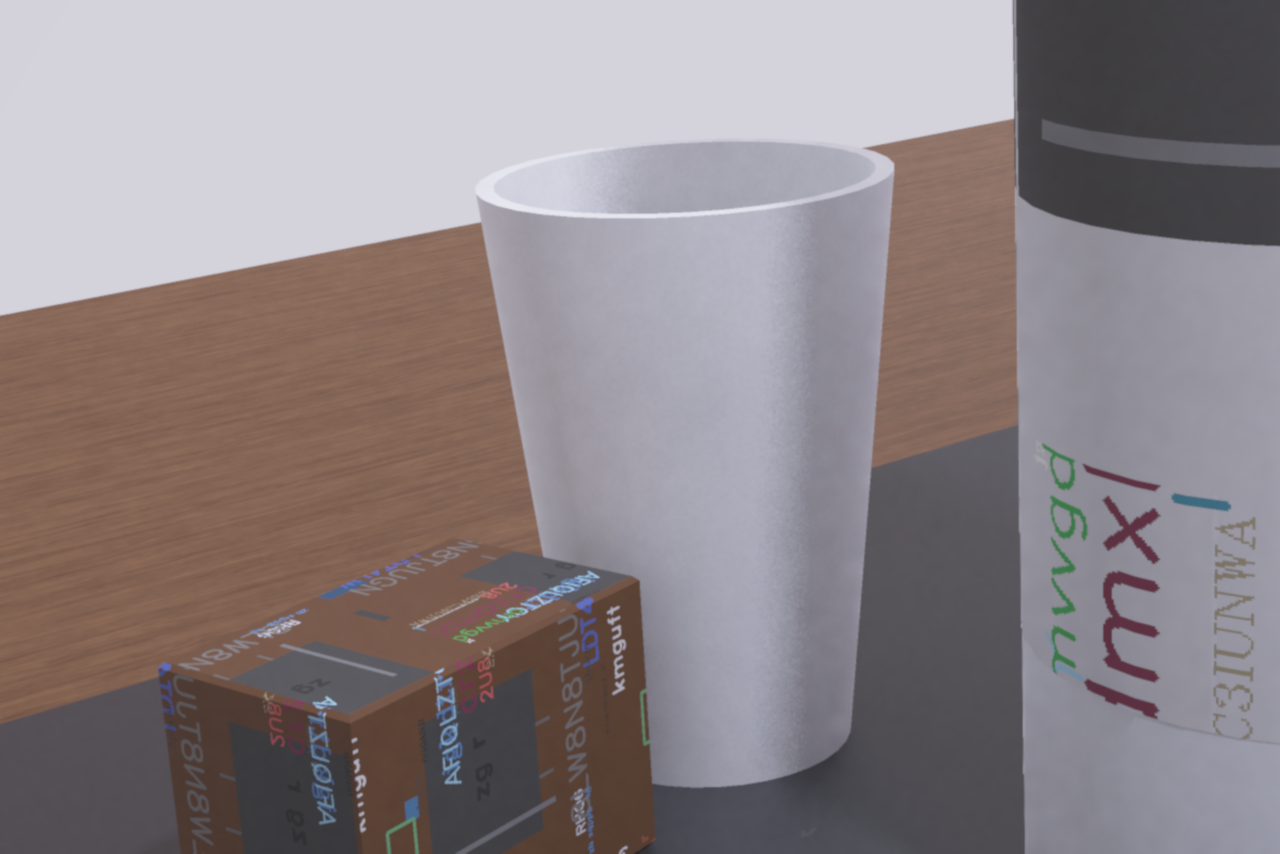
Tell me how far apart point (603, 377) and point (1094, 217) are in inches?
3.73

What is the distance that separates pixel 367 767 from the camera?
32.0cm

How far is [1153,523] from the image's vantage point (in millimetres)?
305

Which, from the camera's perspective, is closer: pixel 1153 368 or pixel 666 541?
pixel 1153 368

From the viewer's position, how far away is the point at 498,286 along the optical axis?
0.384 meters

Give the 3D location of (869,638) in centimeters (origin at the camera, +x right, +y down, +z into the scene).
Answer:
(4.4, 4.0, 45.3)

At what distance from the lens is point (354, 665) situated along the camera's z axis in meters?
0.334

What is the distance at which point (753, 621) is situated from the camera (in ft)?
1.258

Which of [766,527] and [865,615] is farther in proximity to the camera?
[865,615]

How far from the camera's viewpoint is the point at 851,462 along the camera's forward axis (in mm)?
386

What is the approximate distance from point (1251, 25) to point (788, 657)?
0.146 metres

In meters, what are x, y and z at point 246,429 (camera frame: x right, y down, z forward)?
(-0.632, 0.004, 3.824)

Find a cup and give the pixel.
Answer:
[706, 418]

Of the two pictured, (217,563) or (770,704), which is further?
(217,563)

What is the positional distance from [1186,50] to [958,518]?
0.791 feet

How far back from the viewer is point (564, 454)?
38.1cm

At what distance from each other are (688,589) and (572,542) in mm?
21

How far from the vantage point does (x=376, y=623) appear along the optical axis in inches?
13.74
